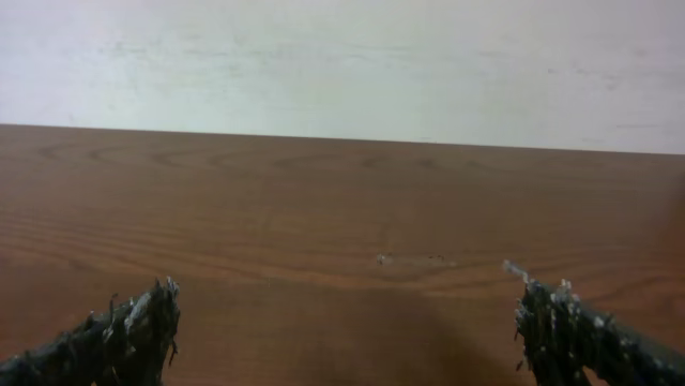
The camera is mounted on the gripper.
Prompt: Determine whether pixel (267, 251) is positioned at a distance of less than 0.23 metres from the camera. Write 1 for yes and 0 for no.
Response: 0

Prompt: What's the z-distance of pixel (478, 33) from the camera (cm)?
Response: 52 centimetres.

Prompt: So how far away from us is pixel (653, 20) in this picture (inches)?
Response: 19 inches.

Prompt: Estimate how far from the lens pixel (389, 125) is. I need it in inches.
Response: 24 inches.

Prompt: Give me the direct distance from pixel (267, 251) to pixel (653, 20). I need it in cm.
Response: 62 centimetres.

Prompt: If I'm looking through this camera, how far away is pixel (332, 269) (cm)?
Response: 34 centimetres.

